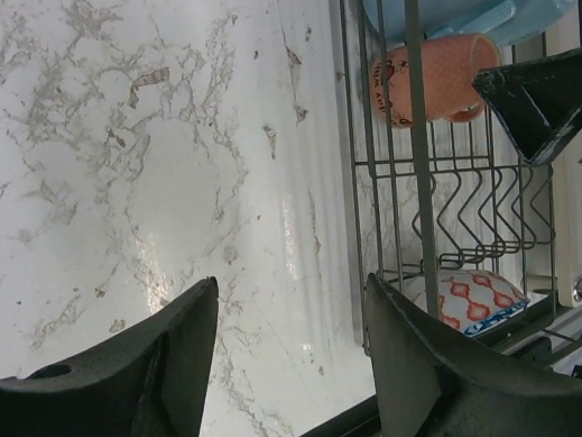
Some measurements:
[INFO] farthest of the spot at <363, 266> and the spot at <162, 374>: the spot at <363, 266>
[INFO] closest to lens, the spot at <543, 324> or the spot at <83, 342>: the spot at <83, 342>
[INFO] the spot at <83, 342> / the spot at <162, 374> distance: 220 millimetres
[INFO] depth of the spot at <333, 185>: 388 millimetres
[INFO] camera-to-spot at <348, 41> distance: 398 millimetres
